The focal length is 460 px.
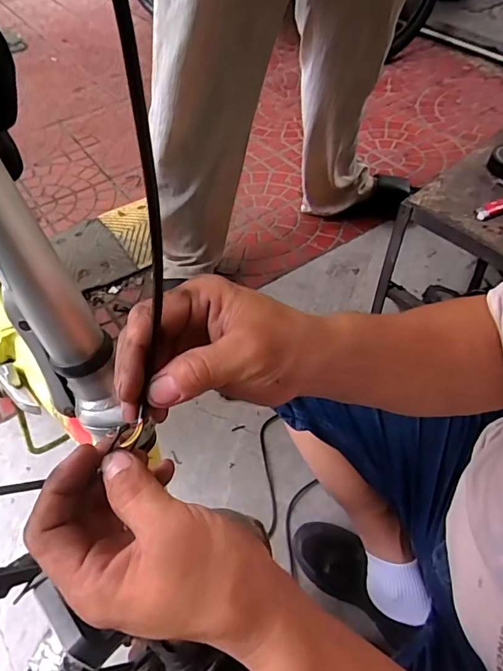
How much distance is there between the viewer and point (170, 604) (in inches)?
8.08

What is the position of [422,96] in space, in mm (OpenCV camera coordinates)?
(628, -870, 1777)

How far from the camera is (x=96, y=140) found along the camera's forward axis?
67.35 inches

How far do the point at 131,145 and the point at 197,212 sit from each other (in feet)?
2.435

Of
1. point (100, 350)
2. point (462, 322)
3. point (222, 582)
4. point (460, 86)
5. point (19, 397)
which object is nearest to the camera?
point (222, 582)

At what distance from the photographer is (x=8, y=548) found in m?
0.816

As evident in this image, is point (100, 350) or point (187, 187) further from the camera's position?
point (187, 187)

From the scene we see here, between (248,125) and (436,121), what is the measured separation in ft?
3.317

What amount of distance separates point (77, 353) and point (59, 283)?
4.9 centimetres

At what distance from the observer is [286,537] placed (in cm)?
81.3

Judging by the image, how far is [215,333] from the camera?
0.285 m

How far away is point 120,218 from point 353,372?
3.828ft

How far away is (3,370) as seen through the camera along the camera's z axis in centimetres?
55.3

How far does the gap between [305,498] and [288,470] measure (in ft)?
0.205

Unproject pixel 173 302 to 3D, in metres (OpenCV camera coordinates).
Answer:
(-0.046, -0.019, 0.276)

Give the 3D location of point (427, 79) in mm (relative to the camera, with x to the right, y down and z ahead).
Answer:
(685, -991, 1896)

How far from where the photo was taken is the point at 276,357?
0.271m

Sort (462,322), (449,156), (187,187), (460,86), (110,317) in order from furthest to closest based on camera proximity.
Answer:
(460,86), (449,156), (110,317), (187,187), (462,322)

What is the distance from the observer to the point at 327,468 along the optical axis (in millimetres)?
641

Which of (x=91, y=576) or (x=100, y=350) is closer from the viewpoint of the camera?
(x=91, y=576)

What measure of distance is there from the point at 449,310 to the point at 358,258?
83.8cm

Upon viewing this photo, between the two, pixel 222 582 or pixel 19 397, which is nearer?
pixel 222 582

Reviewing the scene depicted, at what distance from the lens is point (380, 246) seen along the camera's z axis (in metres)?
1.229
